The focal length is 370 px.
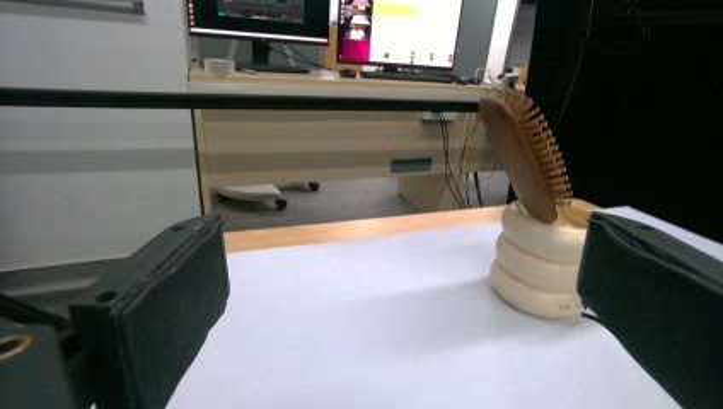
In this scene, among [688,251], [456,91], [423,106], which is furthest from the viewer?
[456,91]

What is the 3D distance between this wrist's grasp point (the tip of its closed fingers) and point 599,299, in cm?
5.5

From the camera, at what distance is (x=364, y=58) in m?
1.775

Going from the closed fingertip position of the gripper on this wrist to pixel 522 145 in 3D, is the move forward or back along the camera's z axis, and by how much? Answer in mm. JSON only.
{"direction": "forward", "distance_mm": 188}

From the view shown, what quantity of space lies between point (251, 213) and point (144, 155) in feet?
2.346

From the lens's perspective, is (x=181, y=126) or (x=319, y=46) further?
(x=319, y=46)

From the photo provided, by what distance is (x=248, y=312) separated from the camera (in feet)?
1.146

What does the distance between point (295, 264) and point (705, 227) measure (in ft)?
4.732

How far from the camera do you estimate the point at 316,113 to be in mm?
1457

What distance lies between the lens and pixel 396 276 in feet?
1.398

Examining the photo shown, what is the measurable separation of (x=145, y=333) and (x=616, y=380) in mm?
368

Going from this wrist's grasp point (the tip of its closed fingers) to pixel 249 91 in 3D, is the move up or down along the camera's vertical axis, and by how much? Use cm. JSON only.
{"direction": "up", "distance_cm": 40.7}

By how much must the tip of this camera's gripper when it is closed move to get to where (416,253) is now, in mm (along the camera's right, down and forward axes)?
(61, 55, 366)

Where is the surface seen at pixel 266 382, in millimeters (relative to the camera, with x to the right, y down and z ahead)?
(-72, 134, 278)

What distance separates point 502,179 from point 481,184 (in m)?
0.129

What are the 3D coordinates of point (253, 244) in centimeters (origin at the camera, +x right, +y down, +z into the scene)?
(-14.9, 5.5, 50.6)

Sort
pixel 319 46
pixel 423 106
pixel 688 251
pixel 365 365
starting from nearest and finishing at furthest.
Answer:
pixel 688 251, pixel 365 365, pixel 423 106, pixel 319 46

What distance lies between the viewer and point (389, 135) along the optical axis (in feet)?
5.271

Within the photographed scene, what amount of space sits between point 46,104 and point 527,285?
3.699ft

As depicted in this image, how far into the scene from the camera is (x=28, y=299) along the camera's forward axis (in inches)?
51.24

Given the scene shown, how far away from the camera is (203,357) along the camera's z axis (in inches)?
11.61

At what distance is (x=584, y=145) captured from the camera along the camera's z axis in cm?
150.1

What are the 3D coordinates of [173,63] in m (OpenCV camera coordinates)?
(-0.631, -0.469, 1.224)

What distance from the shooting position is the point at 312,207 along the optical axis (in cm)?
209.9

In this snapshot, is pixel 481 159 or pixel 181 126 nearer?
pixel 181 126

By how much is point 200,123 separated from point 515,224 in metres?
1.259
